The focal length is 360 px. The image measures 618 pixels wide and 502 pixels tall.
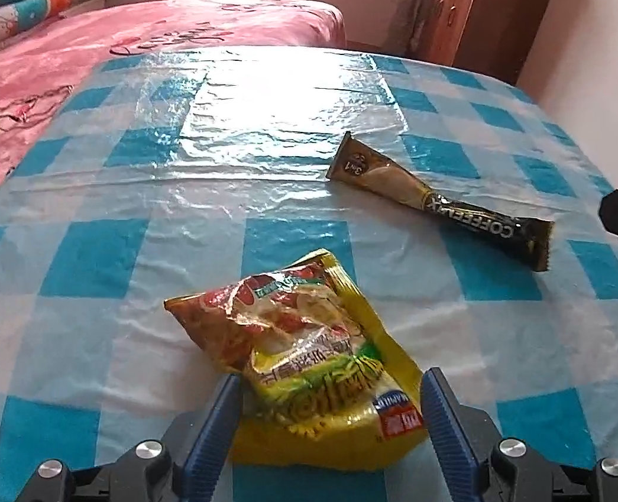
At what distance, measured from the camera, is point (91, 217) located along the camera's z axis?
194 millimetres

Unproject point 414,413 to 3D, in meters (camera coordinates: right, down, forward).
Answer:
(0.036, 0.055, 0.111)

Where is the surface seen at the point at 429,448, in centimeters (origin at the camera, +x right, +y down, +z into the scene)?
(4.7, 7.8, 12.3)

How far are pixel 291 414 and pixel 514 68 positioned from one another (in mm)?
1678

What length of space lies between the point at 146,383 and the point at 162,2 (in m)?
1.817

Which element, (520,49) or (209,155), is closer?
(209,155)

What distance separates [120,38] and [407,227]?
3.396ft

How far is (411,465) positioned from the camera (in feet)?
0.387

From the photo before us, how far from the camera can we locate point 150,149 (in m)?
0.246

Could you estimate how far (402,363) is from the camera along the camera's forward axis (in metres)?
0.130

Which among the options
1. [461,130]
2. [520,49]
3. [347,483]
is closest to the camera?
[347,483]

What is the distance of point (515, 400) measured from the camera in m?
0.138

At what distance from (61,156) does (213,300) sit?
222 mm

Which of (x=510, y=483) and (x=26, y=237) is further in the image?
(x=26, y=237)

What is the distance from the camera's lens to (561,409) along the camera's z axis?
134mm

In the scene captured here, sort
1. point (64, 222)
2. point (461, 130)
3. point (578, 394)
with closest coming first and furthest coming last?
1. point (578, 394)
2. point (64, 222)
3. point (461, 130)

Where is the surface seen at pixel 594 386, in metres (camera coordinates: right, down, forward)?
(0.155, 0.071, 0.142)

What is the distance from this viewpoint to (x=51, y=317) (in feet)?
0.480

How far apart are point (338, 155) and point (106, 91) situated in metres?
0.284

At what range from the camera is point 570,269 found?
20.1cm

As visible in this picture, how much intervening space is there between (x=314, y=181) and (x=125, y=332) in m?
0.144

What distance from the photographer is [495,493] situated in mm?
56

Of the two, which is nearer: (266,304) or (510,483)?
(510,483)
